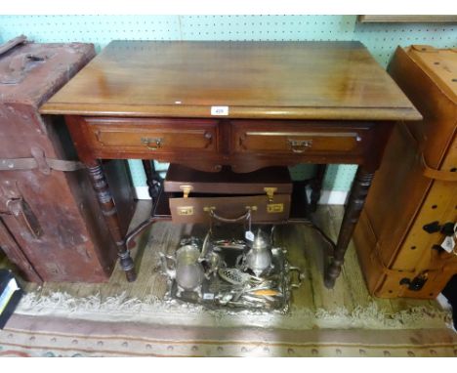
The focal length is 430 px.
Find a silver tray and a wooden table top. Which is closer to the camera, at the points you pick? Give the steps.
Silver tray: pixel (247, 290), depth ≈ 144.8 cm
Wooden table top: pixel (233, 82), depth ≈ 113.1 cm
Compare the depths: 113.1 < 144.8
Closer: wooden table top
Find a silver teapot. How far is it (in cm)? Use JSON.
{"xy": [185, 269], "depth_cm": 141.7}
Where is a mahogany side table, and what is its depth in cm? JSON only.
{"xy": [233, 111], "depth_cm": 102.5}
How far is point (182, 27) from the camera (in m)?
1.401
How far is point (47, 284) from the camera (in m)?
1.534
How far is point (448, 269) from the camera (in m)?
1.352
